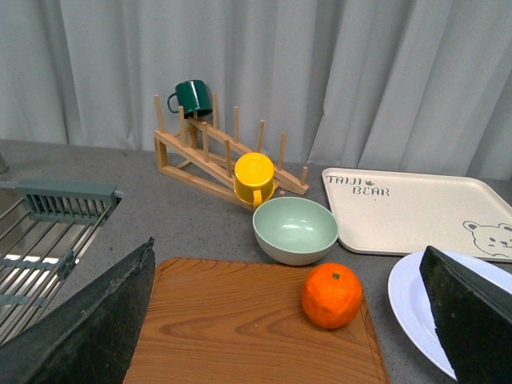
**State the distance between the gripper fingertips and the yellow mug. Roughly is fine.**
about 43 cm

